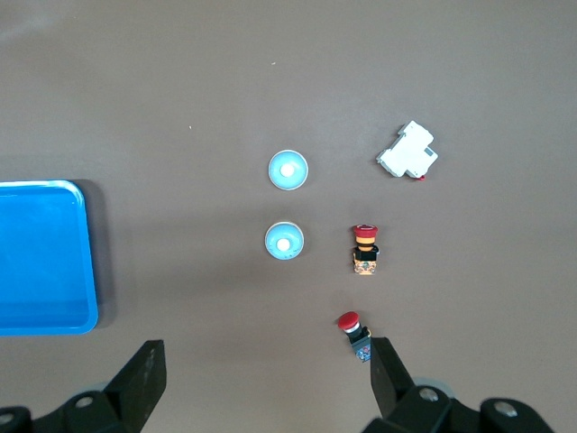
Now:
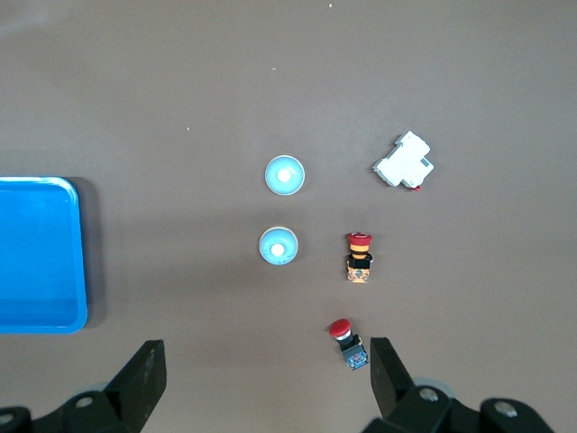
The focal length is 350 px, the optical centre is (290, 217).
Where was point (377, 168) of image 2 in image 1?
[380, 159]
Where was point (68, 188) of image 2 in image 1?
[75, 191]
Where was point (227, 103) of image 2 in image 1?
[228, 99]
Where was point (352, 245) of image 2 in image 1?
[358, 238]
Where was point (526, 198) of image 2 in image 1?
[533, 184]
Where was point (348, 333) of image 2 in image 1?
[357, 325]
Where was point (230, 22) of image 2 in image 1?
[228, 18]
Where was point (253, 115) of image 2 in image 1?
[255, 111]
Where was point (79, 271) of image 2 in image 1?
[88, 272]
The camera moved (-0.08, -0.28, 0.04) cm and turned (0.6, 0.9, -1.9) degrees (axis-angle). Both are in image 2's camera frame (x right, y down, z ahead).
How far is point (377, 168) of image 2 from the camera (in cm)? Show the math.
Match in image 1: (380, 159)
Lens distortion: small
Without the rotation = (380, 159) rotated by (-0.6, -0.9, 1.9) degrees = (376, 166)
Disparity in y = 166 - 168 = -2 px, too small to triangulate
Estimated depth ≈ 53.5 cm
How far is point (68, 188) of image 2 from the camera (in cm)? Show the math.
Match in image 1: (75, 191)
Lens distortion: small
Without the rotation = (75, 191) rotated by (-0.6, -0.9, 1.9) degrees = (68, 187)
Disparity in y = 187 - 188 = -1 px, too small to triangulate
Estimated depth ≈ 55.0 cm
